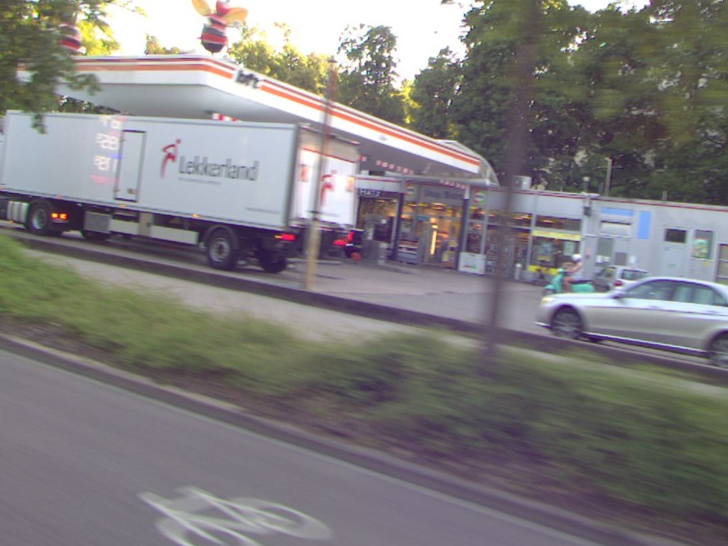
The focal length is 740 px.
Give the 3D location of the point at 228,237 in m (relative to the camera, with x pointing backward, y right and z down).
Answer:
(-19.39, -3.48, -0.88)

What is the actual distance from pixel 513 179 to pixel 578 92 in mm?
2336

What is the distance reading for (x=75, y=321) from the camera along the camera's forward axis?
310 inches

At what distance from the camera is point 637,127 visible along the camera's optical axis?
183 ft

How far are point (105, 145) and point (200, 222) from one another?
3.82 meters

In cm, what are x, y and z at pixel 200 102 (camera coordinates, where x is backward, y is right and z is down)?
(-2128, -464, -468)

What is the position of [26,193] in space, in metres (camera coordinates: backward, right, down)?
(-23.79, -10.51, -2.40)

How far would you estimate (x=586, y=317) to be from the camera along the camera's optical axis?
13.7 m

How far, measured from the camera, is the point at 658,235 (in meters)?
30.9

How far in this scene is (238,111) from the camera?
22.1 metres

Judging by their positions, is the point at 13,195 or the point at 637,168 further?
the point at 637,168

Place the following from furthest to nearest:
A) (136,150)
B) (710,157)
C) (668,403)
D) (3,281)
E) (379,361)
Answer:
(710,157) → (136,150) → (3,281) → (379,361) → (668,403)

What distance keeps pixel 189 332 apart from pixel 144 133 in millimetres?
15236

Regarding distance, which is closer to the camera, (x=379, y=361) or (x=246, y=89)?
(x=379, y=361)

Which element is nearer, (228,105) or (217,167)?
(217,167)

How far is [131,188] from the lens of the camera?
69.7 feet

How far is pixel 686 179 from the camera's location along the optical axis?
153ft

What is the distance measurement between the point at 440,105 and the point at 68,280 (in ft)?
152

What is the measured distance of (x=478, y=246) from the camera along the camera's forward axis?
118 feet

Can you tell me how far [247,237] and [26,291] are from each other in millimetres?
10478

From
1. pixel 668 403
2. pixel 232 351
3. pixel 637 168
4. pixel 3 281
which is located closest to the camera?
pixel 668 403

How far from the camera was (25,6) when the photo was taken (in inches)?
452

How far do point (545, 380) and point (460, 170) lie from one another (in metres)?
27.0
